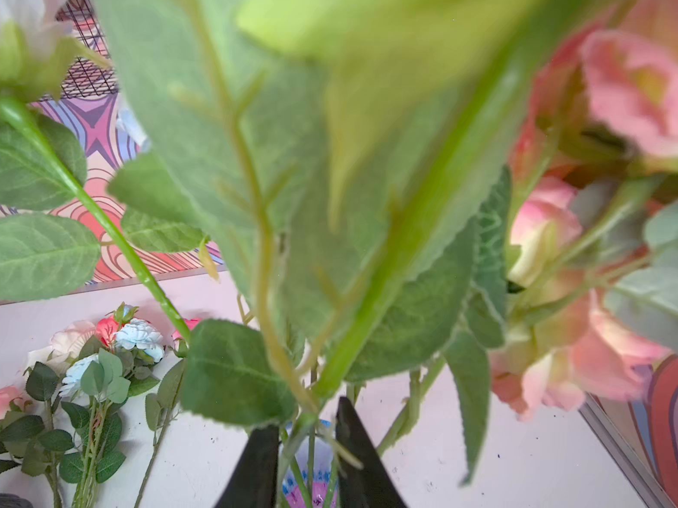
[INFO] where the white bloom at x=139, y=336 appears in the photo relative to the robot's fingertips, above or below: above
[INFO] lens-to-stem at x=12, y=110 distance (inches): 4.3
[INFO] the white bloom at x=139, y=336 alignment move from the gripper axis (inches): 9.4 to the left, then 8.6 down
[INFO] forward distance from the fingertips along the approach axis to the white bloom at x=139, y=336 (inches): 10.8
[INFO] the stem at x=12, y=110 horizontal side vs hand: left
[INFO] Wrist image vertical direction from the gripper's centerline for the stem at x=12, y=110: up
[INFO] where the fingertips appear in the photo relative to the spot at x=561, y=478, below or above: above
